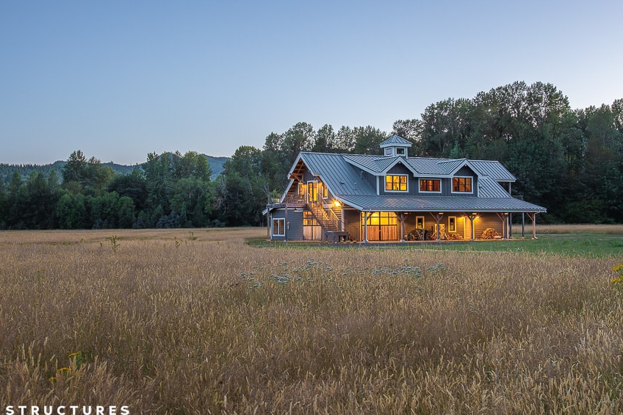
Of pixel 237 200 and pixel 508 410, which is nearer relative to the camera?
pixel 508 410

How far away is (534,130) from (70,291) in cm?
7295

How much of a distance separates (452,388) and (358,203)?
31717mm

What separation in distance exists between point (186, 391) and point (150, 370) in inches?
35.9

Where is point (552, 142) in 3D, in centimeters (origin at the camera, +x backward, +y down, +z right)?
(-6704, -866, 3203)

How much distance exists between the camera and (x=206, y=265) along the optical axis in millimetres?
13872

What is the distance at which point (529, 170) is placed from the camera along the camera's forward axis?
6566 cm

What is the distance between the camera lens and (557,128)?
73.0m

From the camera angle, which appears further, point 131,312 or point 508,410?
point 131,312

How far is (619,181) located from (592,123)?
13.8 metres

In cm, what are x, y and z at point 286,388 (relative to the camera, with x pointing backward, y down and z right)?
(-466, 161, -21)

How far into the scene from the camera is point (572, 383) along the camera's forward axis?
4278 mm

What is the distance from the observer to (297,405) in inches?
160

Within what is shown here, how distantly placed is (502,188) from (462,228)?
26.2 feet

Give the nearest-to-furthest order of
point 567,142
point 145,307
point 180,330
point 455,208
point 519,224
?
point 180,330 < point 145,307 < point 455,208 < point 519,224 < point 567,142

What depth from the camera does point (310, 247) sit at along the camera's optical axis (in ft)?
97.2

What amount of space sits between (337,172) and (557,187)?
39.1 m

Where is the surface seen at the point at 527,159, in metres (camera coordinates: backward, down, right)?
(-66.35, -6.24, 28.23)

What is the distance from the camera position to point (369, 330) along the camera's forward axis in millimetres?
6376

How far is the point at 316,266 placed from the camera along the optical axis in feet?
42.3

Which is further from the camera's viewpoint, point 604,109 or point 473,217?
point 604,109

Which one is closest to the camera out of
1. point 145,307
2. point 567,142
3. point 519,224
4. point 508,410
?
point 508,410

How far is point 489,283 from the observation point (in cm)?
990
